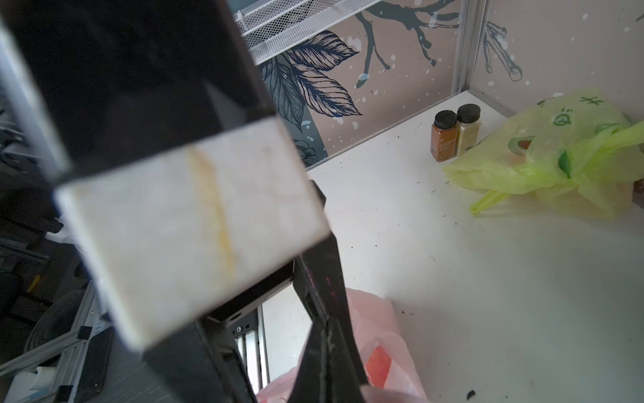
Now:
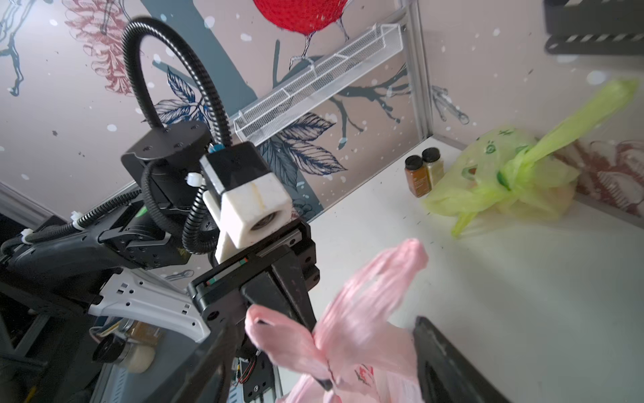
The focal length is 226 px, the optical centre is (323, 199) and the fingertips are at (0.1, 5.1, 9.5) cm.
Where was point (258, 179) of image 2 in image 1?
[222, 137]
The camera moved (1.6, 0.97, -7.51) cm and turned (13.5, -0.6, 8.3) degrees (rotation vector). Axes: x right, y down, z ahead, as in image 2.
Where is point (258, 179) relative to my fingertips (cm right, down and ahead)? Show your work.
Match in image 1: (222, 137)
Lens distortion: small
With the camera's turn undone = (222, 137) rotated by (-13.5, 0.6, -8.3) degrees = (224, 206)
Parallax in x = 224 - 258 = -34 px
Pixels from centre = 224 - 323 = -99 px
Depth = (focal length * move right - pixels from centre * move ahead) / parallax = (226 * 1.6 - (-99) * (-7.51)) / (-34) = (361.6 - 743.49) / (-34) = -381.89 / (-34) = 11.2 cm
Right of the camera = (x - centre x) * depth / focal length = (258 - 323) * 11.2 / 226 = -3.2 cm
Down from the camera = (y - centre y) * depth / focal length = (179 - 199) * 11.2 / 226 = -1.0 cm
From the fingertips = (right, down, depth) - fingertips = (-3.2, -1.0, 11.2) - (0.1, 5.1, 9.5) = (-3.3, -6.1, 1.7) cm
Is that point where the fingertips would close? no
